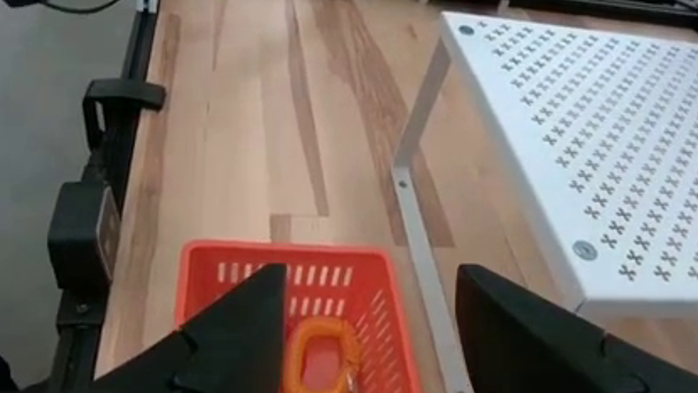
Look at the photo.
Say whether the point at (569, 294) sits closer to the lens than the point at (319, 284) does.
Yes.
Tell me how far it is between the point at (638, 172) and the point at (592, 304). Roughly is fine.
9 centimeters.
If I drew a straight line from the point at (24, 267) to the point at (569, 294), how long would it be? Roughly is fine.
133 centimeters.
How far are the point at (378, 113) and the point at (319, 284) from each other? Roughly is fine.
23 centimeters.
camera to the point at (504, 216) distance pls
Roughly is fine.
44 centimeters.
How far away from the viewer does the point at (24, 267) sit? Roughly is fine.
124 centimeters.
what depth is the point at (638, 172) at
Roughly is fine.
27 centimeters.
What is the depth value of the point at (592, 304)? Roughly is fine.
21 centimeters.
